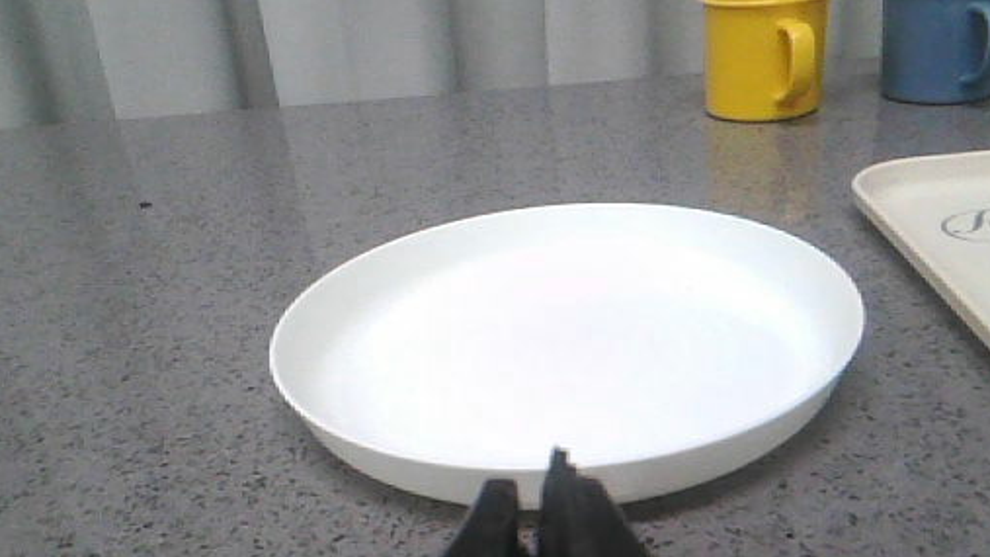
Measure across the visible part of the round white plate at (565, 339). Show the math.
Actual size ≈ 17.0 cm
Edge pixels: (270, 371), (863, 337)
Size in pixels = √((863 − 270)² + (371 − 337)²) = 594 px
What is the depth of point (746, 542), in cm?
22.6
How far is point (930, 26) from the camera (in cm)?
54.5
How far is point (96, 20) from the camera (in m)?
0.676
